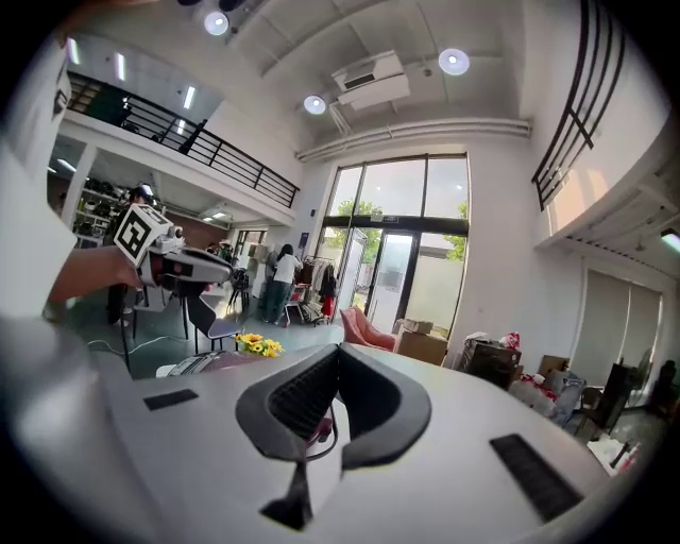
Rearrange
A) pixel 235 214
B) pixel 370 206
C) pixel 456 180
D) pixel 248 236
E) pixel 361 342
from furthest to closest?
pixel 248 236
pixel 235 214
pixel 370 206
pixel 456 180
pixel 361 342

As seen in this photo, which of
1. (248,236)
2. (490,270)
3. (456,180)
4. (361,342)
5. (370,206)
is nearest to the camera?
(361,342)

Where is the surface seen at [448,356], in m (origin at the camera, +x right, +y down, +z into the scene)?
(1.813, 1.492, 2.183)

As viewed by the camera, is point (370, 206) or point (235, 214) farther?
point (235, 214)

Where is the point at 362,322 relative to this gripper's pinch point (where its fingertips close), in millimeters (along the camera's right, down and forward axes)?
(319, 706, 2018)

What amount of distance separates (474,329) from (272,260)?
4.610m

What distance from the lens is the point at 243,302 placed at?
3.427 meters

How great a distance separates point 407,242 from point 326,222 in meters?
2.263

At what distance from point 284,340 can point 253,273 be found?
10.064 feet

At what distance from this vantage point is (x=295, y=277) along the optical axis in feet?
12.415

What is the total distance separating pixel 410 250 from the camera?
10.066ft

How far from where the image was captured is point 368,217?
3.698 meters

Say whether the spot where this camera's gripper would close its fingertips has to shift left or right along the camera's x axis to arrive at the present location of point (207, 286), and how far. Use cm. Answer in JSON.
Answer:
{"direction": "left", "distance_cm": 21.1}

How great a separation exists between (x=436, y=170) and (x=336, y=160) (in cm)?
280.3

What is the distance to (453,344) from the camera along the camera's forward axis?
219.0cm

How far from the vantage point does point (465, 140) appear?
7.911ft

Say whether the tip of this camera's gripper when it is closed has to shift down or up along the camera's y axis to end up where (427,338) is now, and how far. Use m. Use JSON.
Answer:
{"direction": "down", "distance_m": 0.745}

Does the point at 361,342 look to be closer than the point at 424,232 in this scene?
Yes

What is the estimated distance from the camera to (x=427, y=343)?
1577 millimetres

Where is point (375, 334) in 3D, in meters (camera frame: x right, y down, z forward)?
(0.480, 0.907, 2.054)

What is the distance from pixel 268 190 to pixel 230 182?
1.230 metres

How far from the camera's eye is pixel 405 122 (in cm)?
278.9

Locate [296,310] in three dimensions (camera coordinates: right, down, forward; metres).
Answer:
(-1.017, 1.037, 3.670)

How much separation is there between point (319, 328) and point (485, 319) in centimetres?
307.8

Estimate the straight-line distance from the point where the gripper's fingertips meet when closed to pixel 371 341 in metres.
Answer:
2.166

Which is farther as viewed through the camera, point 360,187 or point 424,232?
point 360,187

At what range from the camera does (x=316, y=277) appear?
350.5 cm
